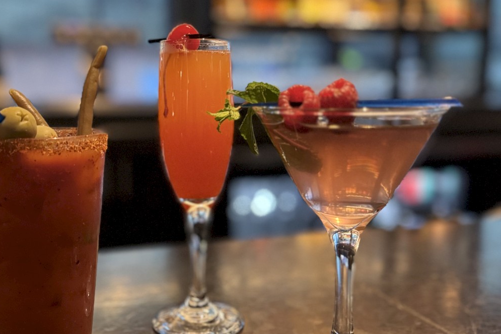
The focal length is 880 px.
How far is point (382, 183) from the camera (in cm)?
52.3
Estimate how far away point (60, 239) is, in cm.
52.5
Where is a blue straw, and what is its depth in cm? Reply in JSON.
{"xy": [389, 103], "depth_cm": 48.2}
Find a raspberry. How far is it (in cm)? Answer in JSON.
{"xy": [301, 104], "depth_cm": 49.6}
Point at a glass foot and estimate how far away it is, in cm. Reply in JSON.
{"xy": [199, 322], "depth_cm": 61.2}
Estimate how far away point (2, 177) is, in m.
0.512
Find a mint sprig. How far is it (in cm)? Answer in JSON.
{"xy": [249, 97], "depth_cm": 55.2}
